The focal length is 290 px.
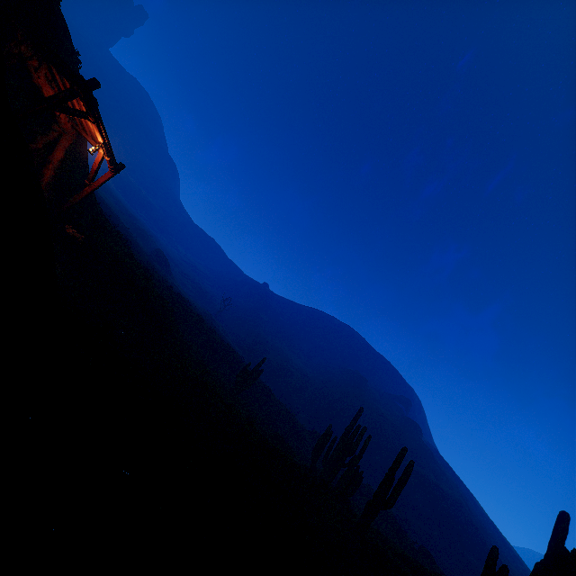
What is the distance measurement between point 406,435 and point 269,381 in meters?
29.1

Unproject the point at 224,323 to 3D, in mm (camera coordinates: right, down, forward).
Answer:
(-15064, 8440, 68375)

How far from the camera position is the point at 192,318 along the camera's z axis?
98.7 ft

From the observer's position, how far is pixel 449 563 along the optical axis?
33375mm

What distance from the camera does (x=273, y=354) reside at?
62.7 metres

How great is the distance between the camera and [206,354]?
29000 millimetres

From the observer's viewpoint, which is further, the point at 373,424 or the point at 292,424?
the point at 373,424

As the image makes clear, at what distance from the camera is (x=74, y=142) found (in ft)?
47.3

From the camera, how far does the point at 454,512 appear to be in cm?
4134

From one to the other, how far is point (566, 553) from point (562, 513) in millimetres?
1125

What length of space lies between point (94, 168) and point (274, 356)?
2107 inches

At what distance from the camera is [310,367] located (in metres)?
72.5

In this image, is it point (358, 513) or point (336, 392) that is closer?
point (358, 513)

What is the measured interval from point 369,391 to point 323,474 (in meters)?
51.3

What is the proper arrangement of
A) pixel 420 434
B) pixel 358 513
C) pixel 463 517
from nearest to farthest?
pixel 358 513
pixel 463 517
pixel 420 434

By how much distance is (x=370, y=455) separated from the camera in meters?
45.7

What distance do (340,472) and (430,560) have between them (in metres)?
9.90

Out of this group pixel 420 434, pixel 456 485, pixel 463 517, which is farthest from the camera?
pixel 420 434

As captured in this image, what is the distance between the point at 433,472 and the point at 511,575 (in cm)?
1438

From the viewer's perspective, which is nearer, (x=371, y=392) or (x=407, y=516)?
(x=407, y=516)

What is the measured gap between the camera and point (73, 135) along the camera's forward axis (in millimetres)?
12758

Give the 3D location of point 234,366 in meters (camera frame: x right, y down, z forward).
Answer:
(-5.98, 8.79, 32.16)

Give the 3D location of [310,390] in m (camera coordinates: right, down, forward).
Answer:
(4.62, 20.57, 58.00)
